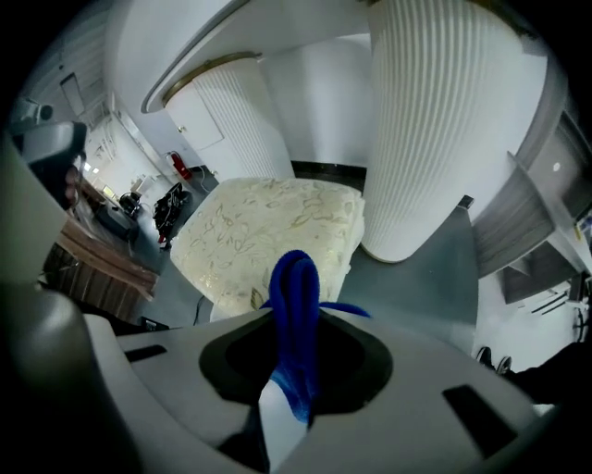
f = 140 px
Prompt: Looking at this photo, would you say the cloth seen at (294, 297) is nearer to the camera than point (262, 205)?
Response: yes

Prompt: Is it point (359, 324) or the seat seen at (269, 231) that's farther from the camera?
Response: the seat seen at (269, 231)

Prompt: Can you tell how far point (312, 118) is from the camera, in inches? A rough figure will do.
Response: 24 inches

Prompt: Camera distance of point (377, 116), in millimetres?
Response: 217 millimetres

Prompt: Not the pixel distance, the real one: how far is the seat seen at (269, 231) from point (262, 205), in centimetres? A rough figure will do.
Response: 6 centimetres

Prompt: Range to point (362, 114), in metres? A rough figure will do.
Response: 0.49 metres

